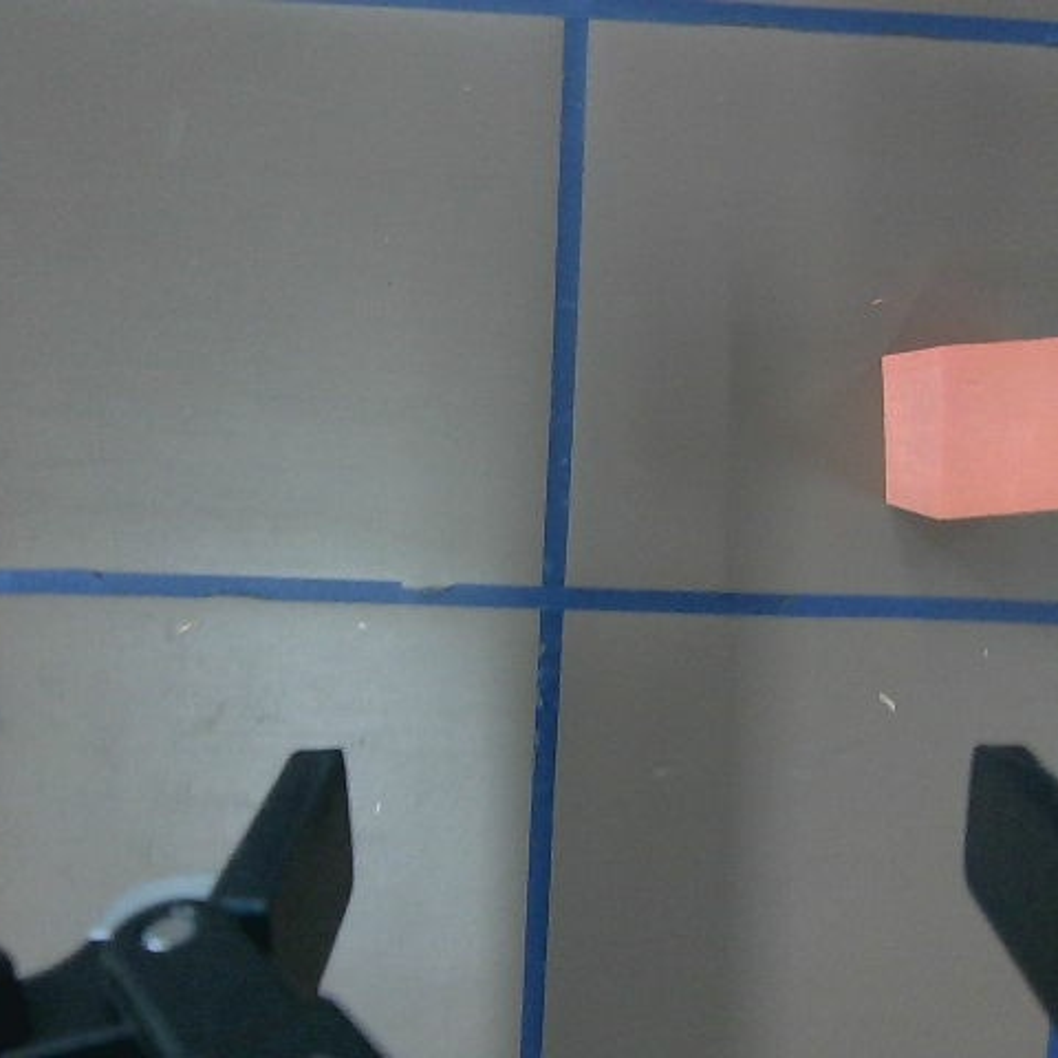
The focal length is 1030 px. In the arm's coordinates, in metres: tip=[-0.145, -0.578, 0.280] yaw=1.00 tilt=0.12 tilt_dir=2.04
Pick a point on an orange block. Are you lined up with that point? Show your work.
Orange block: pixel (988, 424)
Going straight down, the gripper lands at: (584, 552)
Offset right in the picture ≈ 0.147 m
Offset up in the picture ≈ 0.051 m
Picture right, in the arm's axes = (cos(yaw), sin(yaw)) = (cos(1.00), sin(1.00)) = (0.540, 0.841)
Picture up, in the arm's axes = (-sin(yaw), cos(yaw)) = (-0.841, 0.540)
Move = offset right × picture right + offset up × picture up = 0.147 × (0.540, 0.841) + 0.051 × (-0.841, 0.540) = (0.036, 0.151) m
New position = tip + move = (-0.145, -0.578) + (0.036, 0.151) = (-0.109, -0.427) m
Distance to move = √(0.036² + 0.151²) = 0.155 m
Lined up (within 0.02 m)? 0.155 ≥ 0.02, so no
